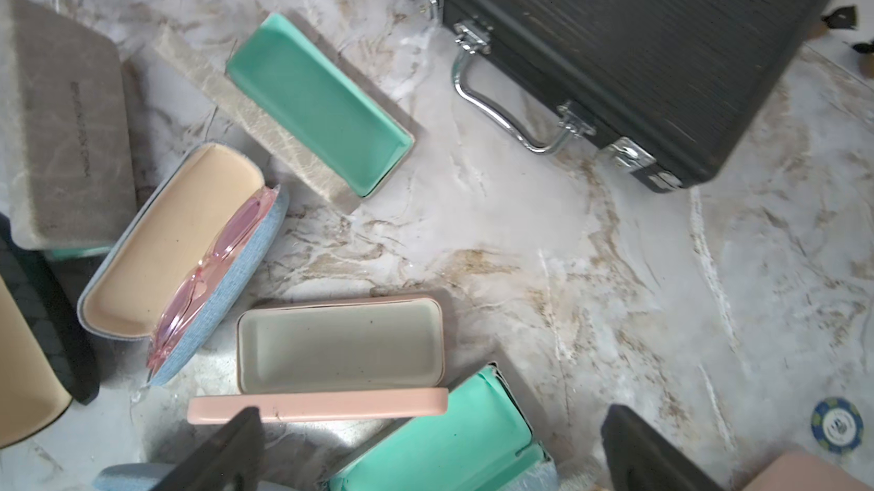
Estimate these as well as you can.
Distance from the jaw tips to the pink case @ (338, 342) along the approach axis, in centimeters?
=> 15.9cm along the approach axis.
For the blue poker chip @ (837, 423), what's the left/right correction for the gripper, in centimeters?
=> From here, 32.7cm right.
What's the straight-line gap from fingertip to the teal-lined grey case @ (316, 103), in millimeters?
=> Roughly 276mm.
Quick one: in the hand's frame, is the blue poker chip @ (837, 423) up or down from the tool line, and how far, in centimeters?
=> It's 17.7cm down.
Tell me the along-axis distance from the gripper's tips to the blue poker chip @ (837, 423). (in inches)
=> Close to 5.2in.
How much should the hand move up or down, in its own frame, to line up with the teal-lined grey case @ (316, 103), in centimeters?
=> Shift 4.0cm up.
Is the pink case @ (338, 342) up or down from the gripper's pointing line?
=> It's down in the gripper's frame.
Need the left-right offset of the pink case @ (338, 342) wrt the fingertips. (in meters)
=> About 0.084m left.
